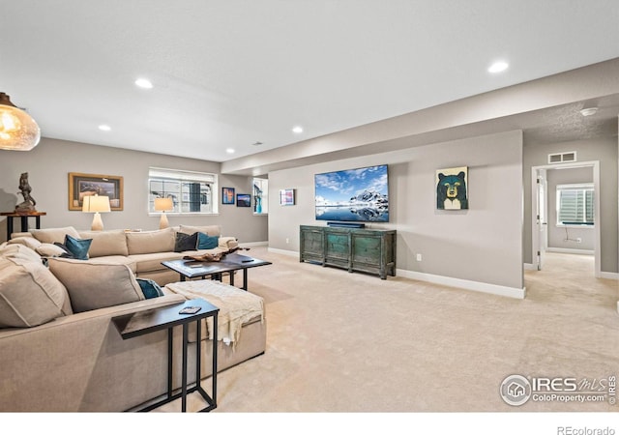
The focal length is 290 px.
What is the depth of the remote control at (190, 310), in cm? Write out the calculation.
Opposite edges: (179, 310), (201, 309)
True size across the line of sight ≈ 12.3 cm
Size in the image = √((201 - 179)² + (310 - 309)²) = 22 px
Distance = focal length × true size / size in the image = 290 × 12.3 / 22 = 162.1 cm
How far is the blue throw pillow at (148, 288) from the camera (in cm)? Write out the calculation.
Opposite edges: (136, 278), (164, 294)
True size across the line of sight ≈ 20.6 cm
Size in the image = √((164 - 136)² + (294 - 278)²) = 32 px
Distance = focal length × true size / size in the image = 290 × 20.6 / 32 = 186.7 cm
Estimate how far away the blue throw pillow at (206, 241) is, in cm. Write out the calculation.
Opposite edges: (197, 241), (218, 241)
True size across the line of sight ≈ 37.2 cm
Size in the image = 218 - 197 = 21 px
Distance = focal length × true size / size in the image = 290 × 37.2 / 21 = 513.7 cm
